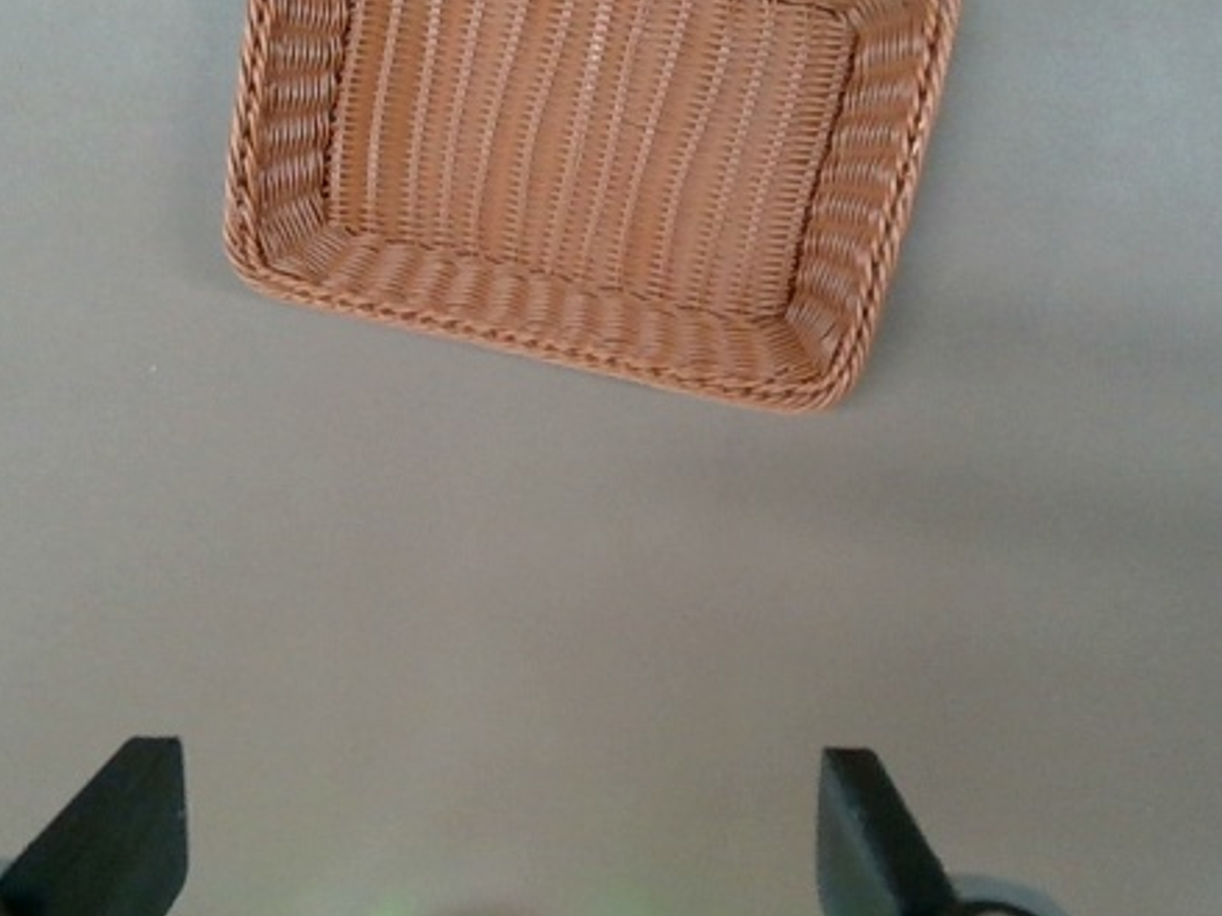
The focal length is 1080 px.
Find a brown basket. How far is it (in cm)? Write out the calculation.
Pixel: (583, 109)
Edge pixels: (249, 33), (910, 186)
Span in the image = √((910 - 249)² + (186 - 33)²) = 678 px
Physical span ≈ 34.1 cm
Depth = focal length · physical span / span in the image = 1080 · 34.1 / 678 = 54.3 cm
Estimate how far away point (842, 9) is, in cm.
57.3
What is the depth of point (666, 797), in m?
0.702
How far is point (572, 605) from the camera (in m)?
0.672
